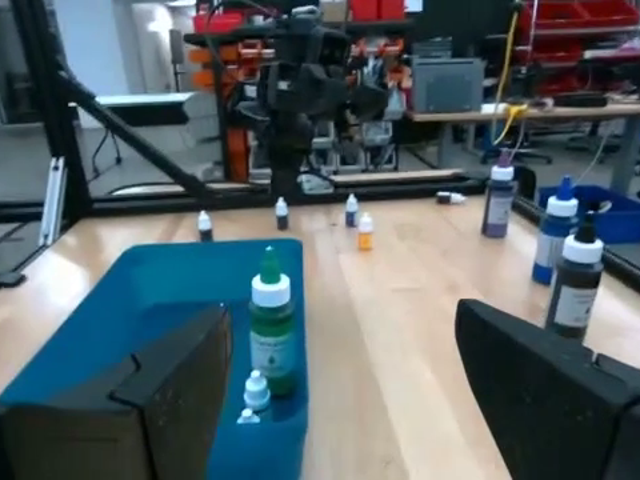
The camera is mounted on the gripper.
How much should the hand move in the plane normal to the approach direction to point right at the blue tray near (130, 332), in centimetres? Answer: Left 18.3 cm, then down 17.6 cm.
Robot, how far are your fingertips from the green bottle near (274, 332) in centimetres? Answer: ~20.8 cm.
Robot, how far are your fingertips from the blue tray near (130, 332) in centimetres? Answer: ~37.0 cm.
